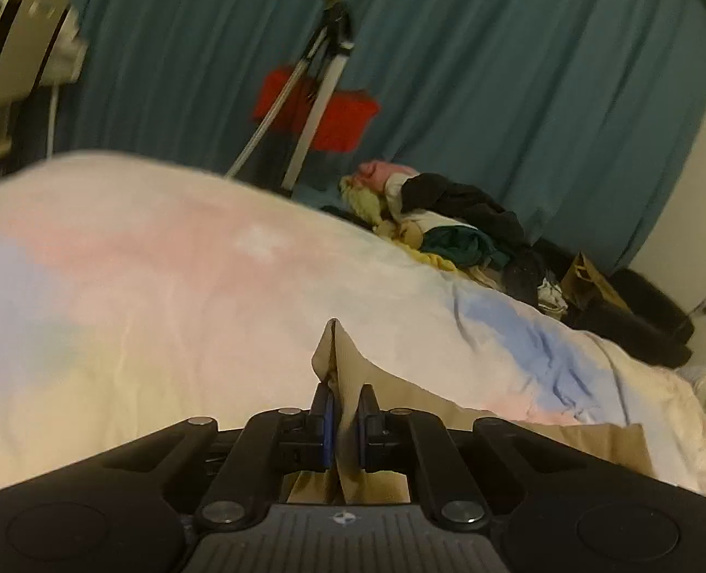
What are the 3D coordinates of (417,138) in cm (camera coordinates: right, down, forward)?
(26.1, -59.7, 156.9)

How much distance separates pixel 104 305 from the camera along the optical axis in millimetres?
256

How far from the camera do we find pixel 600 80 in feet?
4.572

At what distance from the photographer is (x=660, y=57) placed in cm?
131.6

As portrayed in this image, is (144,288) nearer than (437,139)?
Yes

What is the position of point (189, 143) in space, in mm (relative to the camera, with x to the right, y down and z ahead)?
(-679, -599, 1548)

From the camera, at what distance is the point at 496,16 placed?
52.63 inches

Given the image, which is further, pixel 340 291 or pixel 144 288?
pixel 340 291

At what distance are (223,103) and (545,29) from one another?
54.39 inches

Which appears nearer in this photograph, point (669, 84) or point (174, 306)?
point (174, 306)

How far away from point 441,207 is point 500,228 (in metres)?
0.212

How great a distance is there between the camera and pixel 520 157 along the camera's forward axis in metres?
1.577

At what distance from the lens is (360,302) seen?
0.426 m

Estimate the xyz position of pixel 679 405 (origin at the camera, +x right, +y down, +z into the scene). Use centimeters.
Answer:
(62.7, 22.7, 57.6)

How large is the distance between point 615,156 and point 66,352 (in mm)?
2047

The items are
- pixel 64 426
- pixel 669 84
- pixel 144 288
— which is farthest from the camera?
pixel 669 84

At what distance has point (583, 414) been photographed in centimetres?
42.2

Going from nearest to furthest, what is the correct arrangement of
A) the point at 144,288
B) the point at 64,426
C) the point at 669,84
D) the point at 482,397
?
the point at 64,426 → the point at 144,288 → the point at 482,397 → the point at 669,84

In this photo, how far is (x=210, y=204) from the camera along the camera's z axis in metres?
0.450

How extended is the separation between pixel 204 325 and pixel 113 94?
5.539 feet

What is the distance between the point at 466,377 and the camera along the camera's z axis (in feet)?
1.269

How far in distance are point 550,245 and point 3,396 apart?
1869 millimetres

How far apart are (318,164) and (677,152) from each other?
1.806 metres
